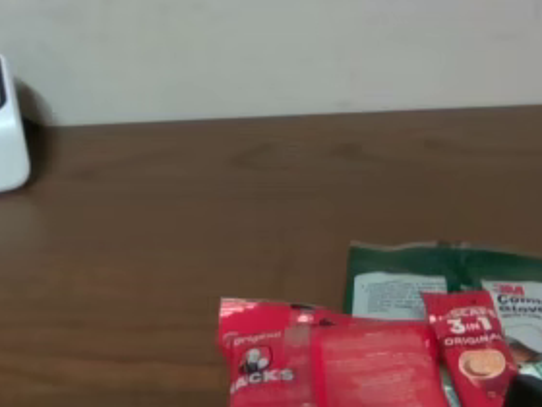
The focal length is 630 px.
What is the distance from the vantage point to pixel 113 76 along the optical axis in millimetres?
580

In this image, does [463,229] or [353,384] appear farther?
[463,229]

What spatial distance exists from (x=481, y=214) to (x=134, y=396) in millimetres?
277

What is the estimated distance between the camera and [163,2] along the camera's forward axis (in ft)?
1.799

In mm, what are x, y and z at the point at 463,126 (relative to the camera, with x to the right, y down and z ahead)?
(167, -68, 590)

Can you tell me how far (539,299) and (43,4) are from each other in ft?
1.483

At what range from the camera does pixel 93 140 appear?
578 mm

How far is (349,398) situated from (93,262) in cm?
21.3

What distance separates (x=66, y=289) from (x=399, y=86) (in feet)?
1.202

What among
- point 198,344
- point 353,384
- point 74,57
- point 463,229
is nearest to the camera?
point 353,384

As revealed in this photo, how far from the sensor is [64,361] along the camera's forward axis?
1.097ft

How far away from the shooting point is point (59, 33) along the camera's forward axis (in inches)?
21.87

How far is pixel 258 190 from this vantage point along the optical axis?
49.3 cm

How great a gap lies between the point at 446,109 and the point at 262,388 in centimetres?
41.8

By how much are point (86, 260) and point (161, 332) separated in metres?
0.092

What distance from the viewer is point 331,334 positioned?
0.983 ft

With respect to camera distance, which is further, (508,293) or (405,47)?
(405,47)

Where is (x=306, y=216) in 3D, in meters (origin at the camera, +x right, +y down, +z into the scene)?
(0.024, 0.009, 0.463)

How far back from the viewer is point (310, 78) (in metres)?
0.595

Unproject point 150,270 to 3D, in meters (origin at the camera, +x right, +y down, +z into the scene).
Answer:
(-0.080, 0.044, 0.406)

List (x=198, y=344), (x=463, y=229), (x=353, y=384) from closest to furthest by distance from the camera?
(x=353, y=384) → (x=198, y=344) → (x=463, y=229)

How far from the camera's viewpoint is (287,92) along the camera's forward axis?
600 millimetres
